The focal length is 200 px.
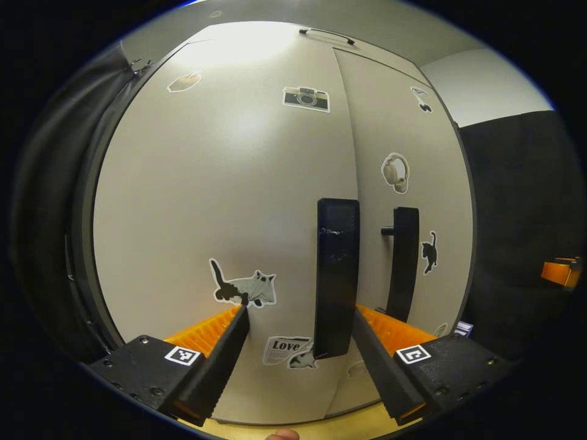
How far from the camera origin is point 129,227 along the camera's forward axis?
0.135 m

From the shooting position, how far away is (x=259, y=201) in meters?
0.161

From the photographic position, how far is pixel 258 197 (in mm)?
161

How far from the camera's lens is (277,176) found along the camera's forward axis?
0.166 metres

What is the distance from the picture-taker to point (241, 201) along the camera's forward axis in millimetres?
159
